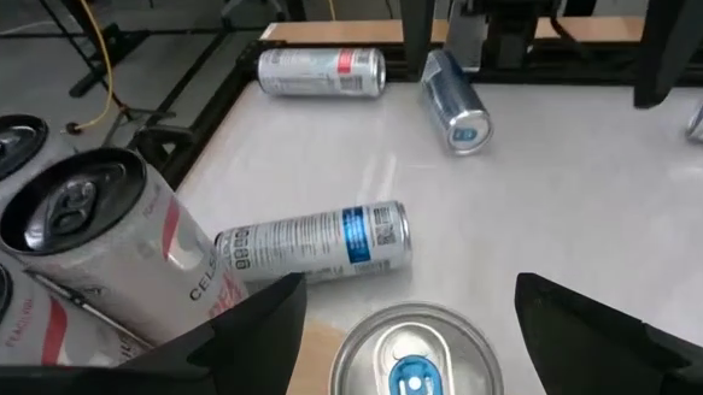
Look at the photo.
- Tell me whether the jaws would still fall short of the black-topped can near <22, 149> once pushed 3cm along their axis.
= Yep.
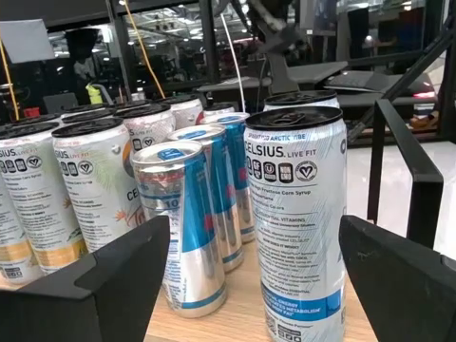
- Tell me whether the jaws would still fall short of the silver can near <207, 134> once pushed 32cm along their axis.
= Nope.
